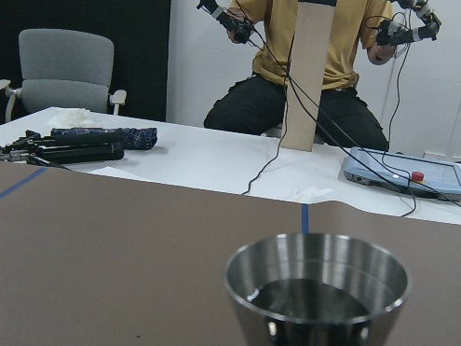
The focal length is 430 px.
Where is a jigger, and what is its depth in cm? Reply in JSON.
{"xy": [318, 297], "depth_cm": 14.0}
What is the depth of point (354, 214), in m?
0.65
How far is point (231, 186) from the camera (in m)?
0.95
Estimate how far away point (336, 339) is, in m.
0.10
